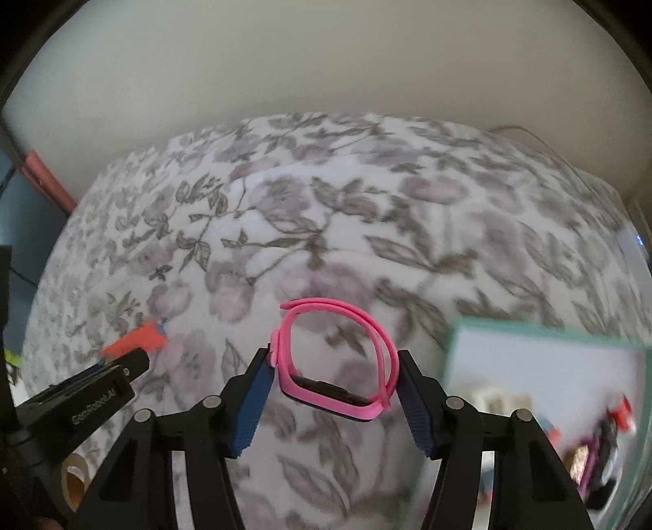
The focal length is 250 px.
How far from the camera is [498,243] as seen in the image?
7.51 inches

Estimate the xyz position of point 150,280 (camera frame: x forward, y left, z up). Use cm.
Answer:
(23.4, 20.6, 0.8)

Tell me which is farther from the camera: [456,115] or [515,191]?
[456,115]

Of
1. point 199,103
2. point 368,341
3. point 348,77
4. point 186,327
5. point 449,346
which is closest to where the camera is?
point 449,346

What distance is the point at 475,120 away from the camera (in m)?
0.277

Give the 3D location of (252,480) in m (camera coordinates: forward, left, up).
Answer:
(0.143, 0.060, -0.147)

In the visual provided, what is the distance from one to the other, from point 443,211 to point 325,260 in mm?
120

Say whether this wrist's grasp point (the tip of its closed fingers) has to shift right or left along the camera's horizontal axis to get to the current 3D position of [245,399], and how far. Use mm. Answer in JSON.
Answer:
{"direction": "left", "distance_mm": 29}

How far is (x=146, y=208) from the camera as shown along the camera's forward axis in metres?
0.297

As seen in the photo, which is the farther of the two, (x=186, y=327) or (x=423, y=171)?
(x=423, y=171)

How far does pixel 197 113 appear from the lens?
0.361 meters

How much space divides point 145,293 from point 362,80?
40.8 centimetres

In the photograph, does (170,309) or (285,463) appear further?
(170,309)

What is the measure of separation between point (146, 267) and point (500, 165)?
1.453ft

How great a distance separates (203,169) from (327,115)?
0.649 feet

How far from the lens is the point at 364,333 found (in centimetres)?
18.0

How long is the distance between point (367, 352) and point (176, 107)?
0.568 metres

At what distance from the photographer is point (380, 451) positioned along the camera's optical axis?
144 mm

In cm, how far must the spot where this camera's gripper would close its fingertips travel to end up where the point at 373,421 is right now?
6.7

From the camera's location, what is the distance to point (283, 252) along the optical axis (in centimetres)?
21.3

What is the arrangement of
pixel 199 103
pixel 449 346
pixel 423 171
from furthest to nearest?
pixel 199 103 → pixel 423 171 → pixel 449 346

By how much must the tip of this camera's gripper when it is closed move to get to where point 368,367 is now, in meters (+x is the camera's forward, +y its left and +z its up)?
(0.041, -0.025, -0.020)

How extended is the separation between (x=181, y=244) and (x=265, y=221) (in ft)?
0.341

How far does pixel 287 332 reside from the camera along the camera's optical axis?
118 millimetres

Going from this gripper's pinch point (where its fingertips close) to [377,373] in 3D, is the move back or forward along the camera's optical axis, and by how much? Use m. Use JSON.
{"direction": "forward", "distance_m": 0.038}

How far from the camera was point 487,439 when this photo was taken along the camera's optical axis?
54mm

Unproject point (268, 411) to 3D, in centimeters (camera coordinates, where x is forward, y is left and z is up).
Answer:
(16.6, 4.6, -9.2)
